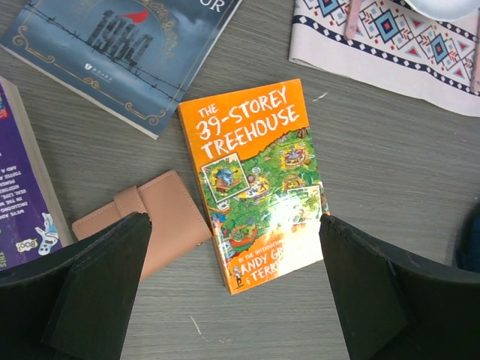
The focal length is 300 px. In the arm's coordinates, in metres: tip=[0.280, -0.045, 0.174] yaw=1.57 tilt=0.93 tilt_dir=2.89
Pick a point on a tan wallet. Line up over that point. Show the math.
Tan wallet: at (161, 225)
Where the gripper would land: (187, 202)
Offset right in the image ≈ -0.024 m
Offset up in the image ≈ -0.021 m
Image right, in the arm's axes = (cos(yaw), sin(yaw)) = (cos(1.57), sin(1.57)) = (0.001, 1.000)
Image up, in the arm's axes = (-sin(yaw), cos(yaw)) = (-1.000, 0.001)
Move = offset right × image right + offset up × image up = -0.024 × (0.001, 1.000) + (-0.021) × (-1.000, 0.001) = (0.021, -0.024) m
Goal = tip + move = (0.280, -0.045) + (0.021, -0.024) = (0.301, -0.069) m
Distance to move = √(0.021² + (-0.024)²) = 0.032 m
Lined up to begin with (within 0.02 m)? 0.032 ≥ 0.02, so no
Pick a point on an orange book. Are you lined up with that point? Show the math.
Orange book: at (255, 180)
Where the gripper would land: (187, 202)
Offset right in the image ≈ 0.068 m
Offset up in the image ≈ 0.022 m
Image right, in the arm's axes = (cos(yaw), sin(yaw)) = (cos(1.57), sin(1.57)) = (0.001, 1.000)
Image up, in the arm's axes = (-sin(yaw), cos(yaw)) = (-1.000, 0.001)
Move = offset right × image right + offset up × image up = 0.068 × (0.001, 1.000) + 0.022 × (-1.000, 0.001) = (-0.022, 0.068) m
Goal = tip + move = (0.280, -0.045) + (-0.022, 0.068) = (0.258, 0.023) m
Distance to move = √((-0.022)² + 0.068²) = 0.071 m
Lined up (within 0.02 m)? 0.071 ≥ 0.02, so no
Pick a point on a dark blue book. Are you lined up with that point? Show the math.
Dark blue book: at (128, 52)
Where the gripper would land: (187, 202)
Offset right in the image ≈ -0.054 m
Offset up in the image ≈ 0.136 m
Image right, in the arm's axes = (cos(yaw), sin(yaw)) = (cos(1.57), sin(1.57)) = (0.001, 1.000)
Image up, in the arm's axes = (-sin(yaw), cos(yaw)) = (-1.000, 0.001)
Move = offset right × image right + offset up × image up = -0.054 × (0.001, 1.000) + 0.136 × (-1.000, 0.001) = (-0.136, -0.054) m
Goal = tip + move = (0.280, -0.045) + (-0.136, -0.054) = (0.144, -0.099) m
Distance to move = √((-0.136)² + (-0.054)²) = 0.146 m
Lined up (within 0.02 m)? 0.146 ≥ 0.02, so no
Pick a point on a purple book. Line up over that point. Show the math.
Purple book: at (19, 187)
Where the gripper would land: (187, 202)
Offset right in the image ≈ -0.135 m
Offset up in the image ≈ 0.015 m
Image right, in the arm's axes = (cos(yaw), sin(yaw)) = (cos(1.57), sin(1.57)) = (0.001, 1.000)
Image up, in the arm's axes = (-sin(yaw), cos(yaw)) = (-1.000, 0.001)
Move = offset right × image right + offset up × image up = -0.135 × (0.001, 1.000) + 0.015 × (-1.000, 0.001) = (-0.015, -0.135) m
Goal = tip + move = (0.280, -0.045) + (-0.015, -0.135) = (0.265, -0.180) m
Distance to move = √((-0.015)² + (-0.135)²) = 0.136 m
Lined up to begin with (within 0.02 m)? 0.136 ≥ 0.02, so no
